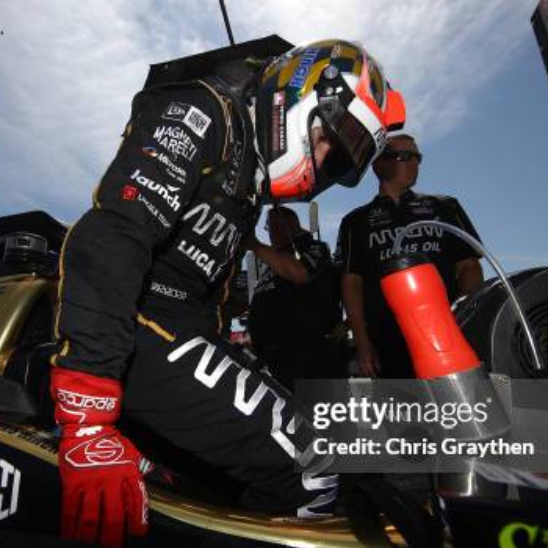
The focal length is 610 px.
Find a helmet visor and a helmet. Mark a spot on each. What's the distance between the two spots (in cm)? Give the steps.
Helmet visor: pixel (345, 149), depth ≈ 111.9 cm
Helmet: pixel (329, 107), depth ≈ 106.1 cm
Gap in the image plane ≈ 7.0 cm
Depth gap = 111.9 - 106.1 = 5.8 cm
Distance = sqrt(gap in the image plane^2 + depth gap^2) = sqrt(7.0^2 + 5.8^2) = 9.1 cm
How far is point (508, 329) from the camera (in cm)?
100.1
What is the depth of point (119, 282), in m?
0.787
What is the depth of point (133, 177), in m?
0.850
